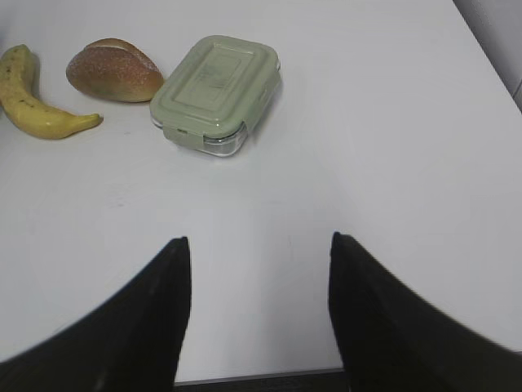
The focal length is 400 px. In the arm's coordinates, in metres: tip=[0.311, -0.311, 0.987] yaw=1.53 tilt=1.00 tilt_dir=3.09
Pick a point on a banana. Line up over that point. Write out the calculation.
Banana: pixel (44, 122)
Where the gripper would land: (250, 374)
Offset right in the picture ≈ -0.226 m
Offset up in the picture ≈ 0.258 m
Picture right, in the arm's axes = (cos(yaw), sin(yaw)) = (cos(1.53), sin(1.53)) = (0.041, 0.999)
Picture up, in the arm's axes = (-sin(yaw), cos(yaw)) = (-0.999, 0.041)
Move = offset right × picture right + offset up × picture up = -0.226 × (0.041, 0.999) + 0.258 × (-0.999, 0.041) = (-0.267, -0.215) m
Target = tip + move = (0.311, -0.311) + (-0.267, -0.215) = (0.044, -0.526) m
Distance to move = √((-0.267)² + (-0.215)²) = 0.343 m
Lined up before moving (within 0.02 m)? 0.343 ≥ 0.02, so no
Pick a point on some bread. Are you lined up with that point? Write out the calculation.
Bread: pixel (111, 69)
Where the gripper would land: (250, 374)
Offset right in the picture ≈ -0.154 m
Offset up in the picture ≈ 0.307 m
Picture right, in the arm's axes = (cos(yaw), sin(yaw)) = (cos(1.53), sin(1.53)) = (0.041, 0.999)
Picture up, in the arm's axes = (-sin(yaw), cos(yaw)) = (-0.999, 0.041)
Move = offset right × picture right + offset up × picture up = -0.154 × (0.041, 0.999) + 0.307 × (-0.999, 0.041) = (-0.313, -0.141) m
Target = tip + move = (0.311, -0.311) + (-0.313, -0.141) = (-0.002, -0.452) m
Distance to move = √((-0.313)² + (-0.141)²) = 0.343 m
Lined up (within 0.02 m)? 0.343 ≥ 0.02, so no
